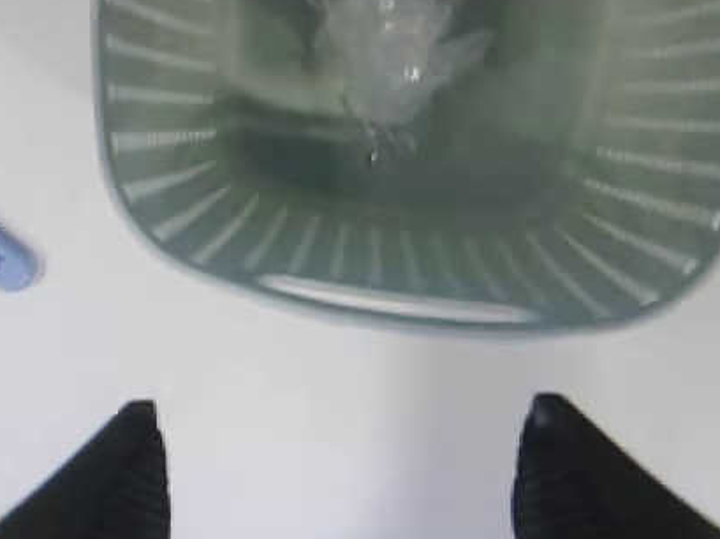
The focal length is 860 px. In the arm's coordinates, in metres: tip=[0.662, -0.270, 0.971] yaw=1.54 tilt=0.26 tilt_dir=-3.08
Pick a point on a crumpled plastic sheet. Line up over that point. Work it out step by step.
Crumpled plastic sheet: at (386, 18)
Going straight down, the gripper lands at: (341, 264)
Error right in the image ≈ 0.015 m
Error up in the image ≈ 0.069 m
Image right, in the arm's axes = (cos(yaw), sin(yaw)) = (cos(1.54), sin(1.54)) = (0.031, 1.000)
Image up, in the arm's axes = (-sin(yaw), cos(yaw)) = (-1.000, 0.031)
Move = error right × image right + error up × image up = 0.015 × (0.031, 1.000) + 0.069 × (-1.000, 0.031) = (-0.069, 0.017) m
Goal = tip + move = (0.662, -0.270) + (-0.069, 0.017) = (0.593, -0.253) m
Length of the move = √((-0.069)² + 0.017²) = 0.071 m
Lined up to begin with (within 0.02 m)? 0.071 ≥ 0.02, so no
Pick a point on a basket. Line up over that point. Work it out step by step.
Basket: at (308, 282)
Going straight down, the gripper lands at: (341, 264)
Error right in the image ≈ -0.008 m
Error up in the image ≈ -0.002 m
Image right, in the arm's axes = (cos(yaw), sin(yaw)) = (cos(1.54), sin(1.54)) = (0.031, 1.000)
Image up, in the arm's axes = (-sin(yaw), cos(yaw)) = (-1.000, 0.031)
Move = error right × image right + error up × image up = -0.008 × (0.031, 1.000) + (-0.002) × (-1.000, 0.031) = (0.002, -0.008) m
Goal = tip + move = (0.662, -0.270) + (0.002, -0.008) = (0.664, -0.278) m
Length of the move = √(0.002² + (-0.008)²) = 0.008 m
Lined up to begin with (within 0.02 m)? 0.008 < 0.02, so yes
